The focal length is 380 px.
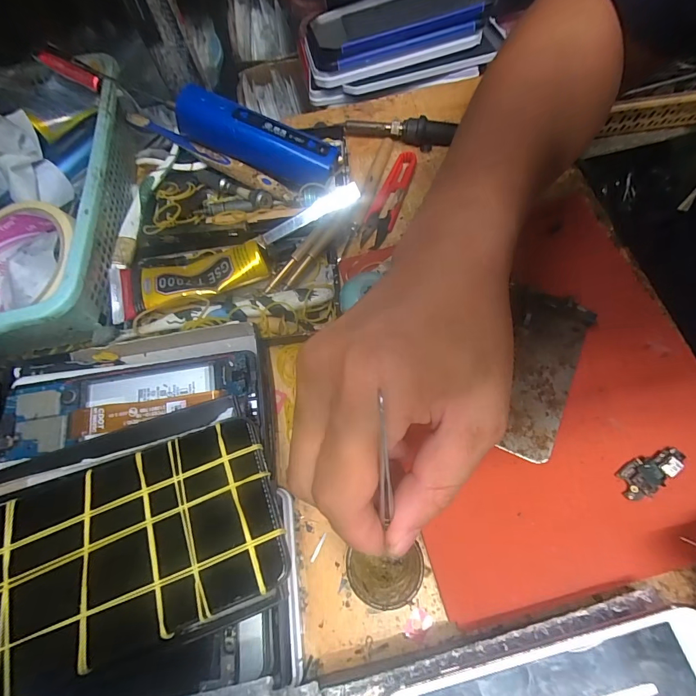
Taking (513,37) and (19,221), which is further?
(19,221)

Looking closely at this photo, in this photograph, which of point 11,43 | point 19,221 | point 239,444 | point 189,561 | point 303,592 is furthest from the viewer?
point 11,43

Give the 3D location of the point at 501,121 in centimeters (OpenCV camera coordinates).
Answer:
(8.5, -12.5, 21.1)

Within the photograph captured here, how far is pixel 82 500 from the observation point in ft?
0.561

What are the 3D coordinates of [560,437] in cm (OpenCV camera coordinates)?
(13.2, 5.5, 23.7)

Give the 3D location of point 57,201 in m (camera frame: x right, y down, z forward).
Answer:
(-0.239, -0.120, 0.312)

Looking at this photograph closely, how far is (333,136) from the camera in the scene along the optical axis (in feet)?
1.177

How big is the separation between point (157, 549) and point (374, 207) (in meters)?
0.283

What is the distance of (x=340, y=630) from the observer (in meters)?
0.215

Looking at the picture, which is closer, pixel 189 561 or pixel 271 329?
pixel 189 561

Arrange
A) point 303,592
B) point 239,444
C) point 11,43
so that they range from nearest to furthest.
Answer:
point 239,444 → point 303,592 → point 11,43

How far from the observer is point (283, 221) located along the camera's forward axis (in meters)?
0.307

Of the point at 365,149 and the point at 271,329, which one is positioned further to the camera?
the point at 365,149

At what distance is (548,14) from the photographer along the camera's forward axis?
22.8 centimetres

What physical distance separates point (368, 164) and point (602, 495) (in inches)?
12.36

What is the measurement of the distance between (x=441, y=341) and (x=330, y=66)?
1.196 feet

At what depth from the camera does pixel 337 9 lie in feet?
1.324

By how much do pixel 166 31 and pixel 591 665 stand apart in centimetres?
45.8

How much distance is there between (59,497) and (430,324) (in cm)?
18.1

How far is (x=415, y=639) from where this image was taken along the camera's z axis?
0.689 feet

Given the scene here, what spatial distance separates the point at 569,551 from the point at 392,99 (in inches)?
16.05

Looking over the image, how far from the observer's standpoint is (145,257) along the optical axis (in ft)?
1.046

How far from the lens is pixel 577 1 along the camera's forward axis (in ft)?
0.728
